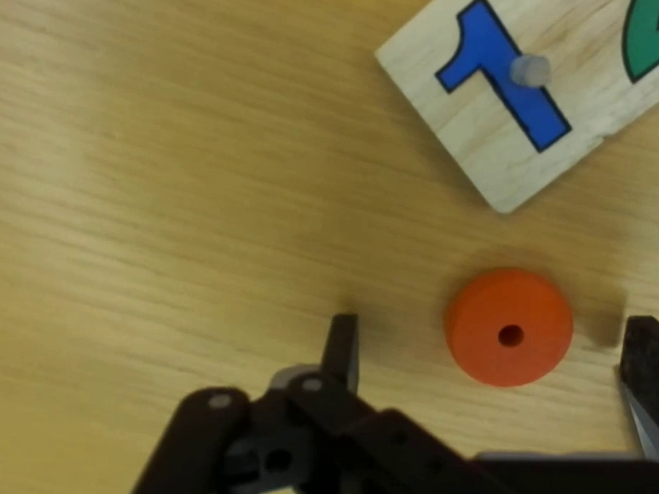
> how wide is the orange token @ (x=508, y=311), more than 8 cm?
no
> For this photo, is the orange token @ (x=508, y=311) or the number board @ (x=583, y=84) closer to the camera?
the number board
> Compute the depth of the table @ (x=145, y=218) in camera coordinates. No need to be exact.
15 cm
